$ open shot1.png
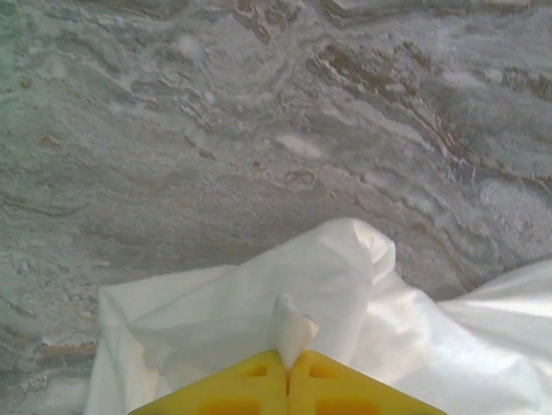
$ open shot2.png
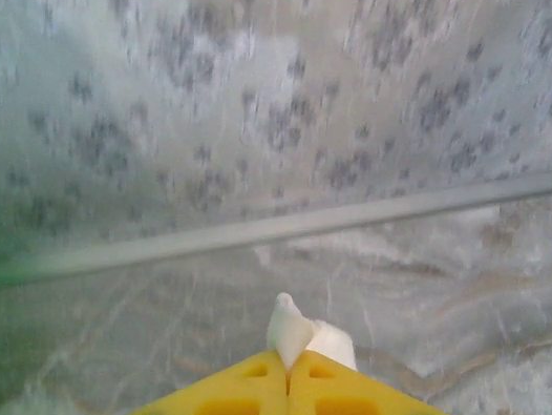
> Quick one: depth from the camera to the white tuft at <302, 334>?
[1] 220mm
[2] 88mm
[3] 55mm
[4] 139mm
2
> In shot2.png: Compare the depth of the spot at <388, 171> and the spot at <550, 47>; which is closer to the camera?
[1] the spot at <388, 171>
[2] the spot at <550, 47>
2
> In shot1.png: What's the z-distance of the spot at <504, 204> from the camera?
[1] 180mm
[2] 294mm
2
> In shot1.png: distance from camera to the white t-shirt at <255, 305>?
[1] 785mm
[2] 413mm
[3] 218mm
3
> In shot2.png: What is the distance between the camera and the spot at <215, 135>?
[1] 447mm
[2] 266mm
2
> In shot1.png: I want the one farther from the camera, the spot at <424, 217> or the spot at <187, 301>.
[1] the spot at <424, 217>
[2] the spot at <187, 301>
1
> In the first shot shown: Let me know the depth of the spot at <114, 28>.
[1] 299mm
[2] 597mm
1
